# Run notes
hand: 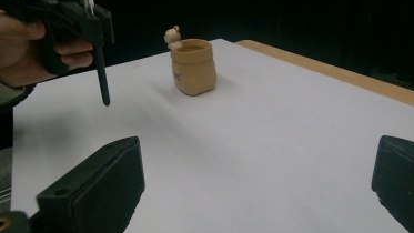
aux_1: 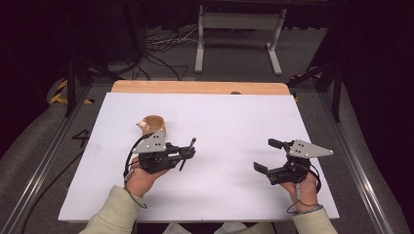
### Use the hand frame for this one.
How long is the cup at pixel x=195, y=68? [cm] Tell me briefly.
10.5 centimetres or so.

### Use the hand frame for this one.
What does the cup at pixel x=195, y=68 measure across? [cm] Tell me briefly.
6.9 centimetres

